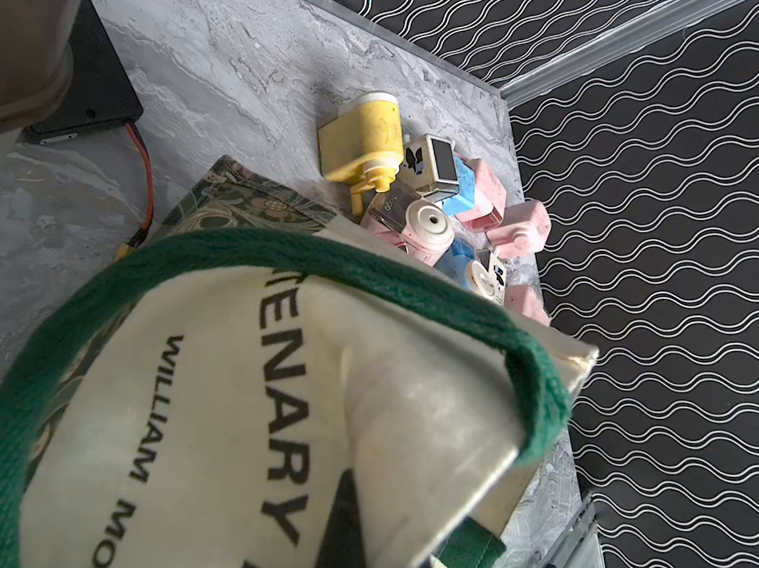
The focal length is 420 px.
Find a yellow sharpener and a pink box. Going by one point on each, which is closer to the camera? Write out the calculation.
Yellow sharpener: pixel (360, 144), depth ≈ 40.5 cm
Pink box: pixel (520, 236), depth ≈ 64.2 cm
Compare the depths: 40.5 < 64.2
Answer: yellow sharpener
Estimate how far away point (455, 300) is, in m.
0.099
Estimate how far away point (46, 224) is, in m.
0.261
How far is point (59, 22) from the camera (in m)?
0.120
